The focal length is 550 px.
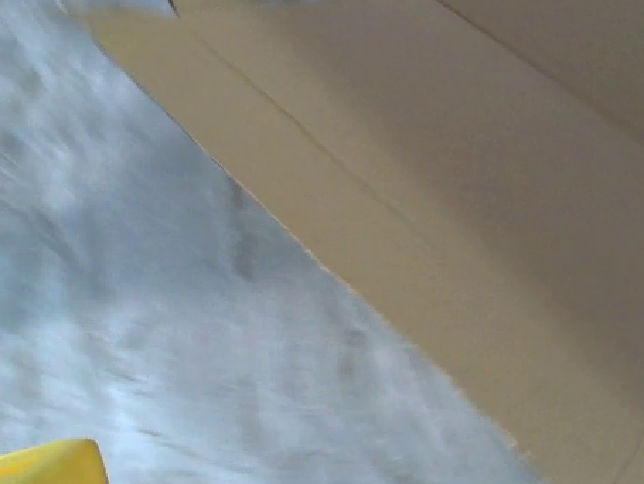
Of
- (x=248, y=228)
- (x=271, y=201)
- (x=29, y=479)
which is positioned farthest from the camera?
(x=248, y=228)

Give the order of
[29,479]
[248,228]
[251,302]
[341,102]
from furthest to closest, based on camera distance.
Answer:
1. [248,228]
2. [251,302]
3. [341,102]
4. [29,479]

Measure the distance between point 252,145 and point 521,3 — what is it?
282 mm

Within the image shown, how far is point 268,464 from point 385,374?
7.8 cm

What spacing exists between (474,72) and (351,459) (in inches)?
9.50

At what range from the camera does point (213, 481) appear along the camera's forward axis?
11.33 inches

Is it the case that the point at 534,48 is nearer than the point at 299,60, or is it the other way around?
the point at 299,60

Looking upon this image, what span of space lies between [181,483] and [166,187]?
0.634 feet

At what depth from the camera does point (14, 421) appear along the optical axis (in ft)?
1.045

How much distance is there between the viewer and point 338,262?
20.3 cm

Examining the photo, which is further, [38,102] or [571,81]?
[38,102]

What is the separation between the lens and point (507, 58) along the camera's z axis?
376 mm

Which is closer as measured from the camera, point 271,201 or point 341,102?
point 271,201

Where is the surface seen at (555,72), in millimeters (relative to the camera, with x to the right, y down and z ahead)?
(164, -119, 378)

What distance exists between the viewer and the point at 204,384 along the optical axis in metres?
0.315

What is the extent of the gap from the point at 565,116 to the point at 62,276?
1.105 feet

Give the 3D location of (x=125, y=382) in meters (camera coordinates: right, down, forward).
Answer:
(-0.111, 0.080, 0.321)

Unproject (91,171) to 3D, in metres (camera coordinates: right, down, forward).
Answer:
(-0.161, -0.049, 0.404)

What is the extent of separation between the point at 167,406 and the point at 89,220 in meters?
0.145

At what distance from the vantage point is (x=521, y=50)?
0.369 m

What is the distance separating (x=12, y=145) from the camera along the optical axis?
1.399 ft

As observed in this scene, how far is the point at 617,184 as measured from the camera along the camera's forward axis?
0.310 meters

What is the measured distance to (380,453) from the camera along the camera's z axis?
0.930 feet
